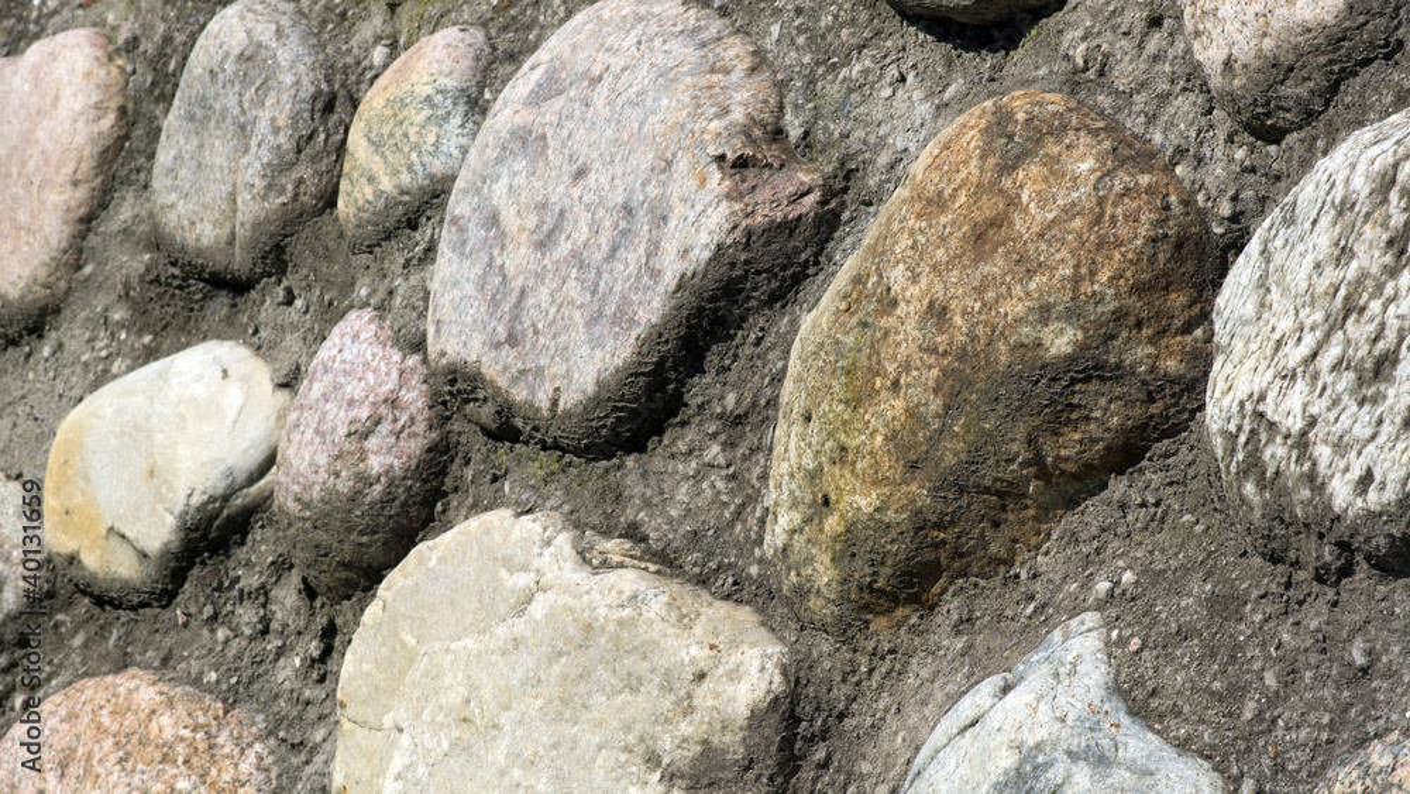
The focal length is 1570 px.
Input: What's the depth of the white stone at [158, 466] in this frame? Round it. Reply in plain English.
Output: The camera sees the white stone at [158, 466] at a depth of 79 centimeters.
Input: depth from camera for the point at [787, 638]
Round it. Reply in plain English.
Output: The depth of the point at [787, 638] is 58 centimeters.
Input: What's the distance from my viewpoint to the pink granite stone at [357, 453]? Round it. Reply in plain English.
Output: The pink granite stone at [357, 453] lies at roughly 71 centimeters from the camera.
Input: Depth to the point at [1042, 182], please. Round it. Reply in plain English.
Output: The camera is separated from the point at [1042, 182] by 52 centimeters.
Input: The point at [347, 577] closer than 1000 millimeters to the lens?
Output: yes
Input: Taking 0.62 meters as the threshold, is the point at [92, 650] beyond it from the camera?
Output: yes
